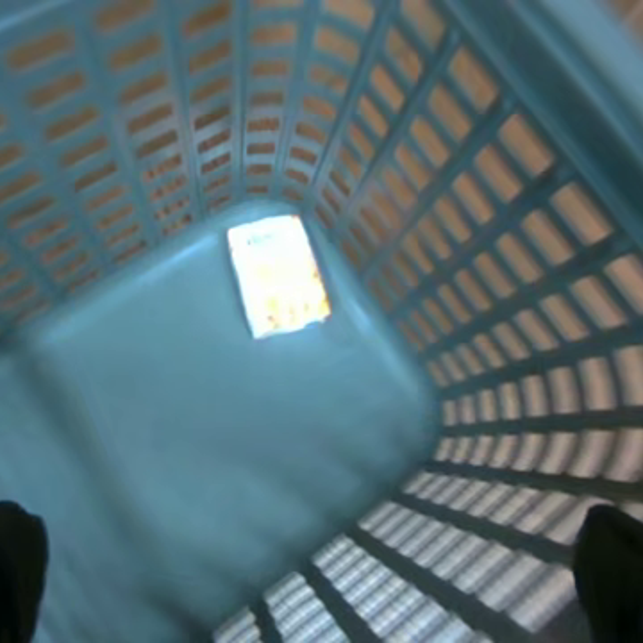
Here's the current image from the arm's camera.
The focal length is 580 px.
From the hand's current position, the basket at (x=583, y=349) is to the right.
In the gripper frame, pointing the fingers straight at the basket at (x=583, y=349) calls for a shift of 12.3 cm right and 5.0 cm down.
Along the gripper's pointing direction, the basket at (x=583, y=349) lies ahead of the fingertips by 15.4 cm.
